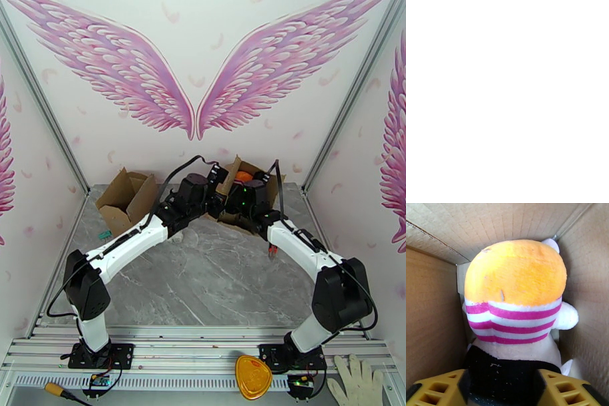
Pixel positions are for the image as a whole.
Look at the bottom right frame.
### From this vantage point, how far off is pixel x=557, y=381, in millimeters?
Looks like 70 mm.

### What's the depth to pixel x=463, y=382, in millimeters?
Roughly 75 mm from the viewpoint.

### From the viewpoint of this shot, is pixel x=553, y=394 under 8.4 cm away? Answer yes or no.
Yes.

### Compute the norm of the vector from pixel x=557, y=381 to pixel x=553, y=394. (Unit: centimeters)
~1.4 cm

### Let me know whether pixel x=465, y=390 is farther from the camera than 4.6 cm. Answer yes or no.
Yes.

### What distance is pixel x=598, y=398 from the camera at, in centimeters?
I'd say 4.5 cm.

